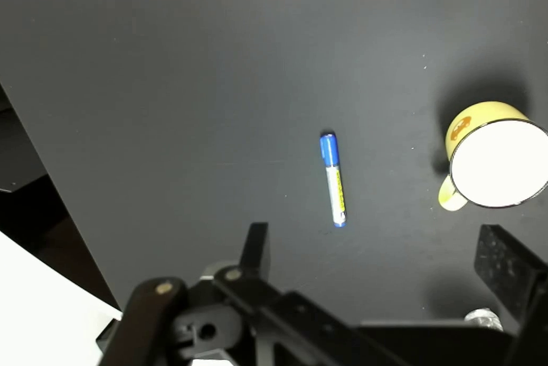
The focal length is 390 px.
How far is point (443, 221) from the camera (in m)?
0.519
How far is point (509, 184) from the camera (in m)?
0.389
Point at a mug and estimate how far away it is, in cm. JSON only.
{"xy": [501, 149], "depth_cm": 37.4}
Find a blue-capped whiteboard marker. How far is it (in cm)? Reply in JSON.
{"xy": [328, 140], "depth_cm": 48.1}
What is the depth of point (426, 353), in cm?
8.6
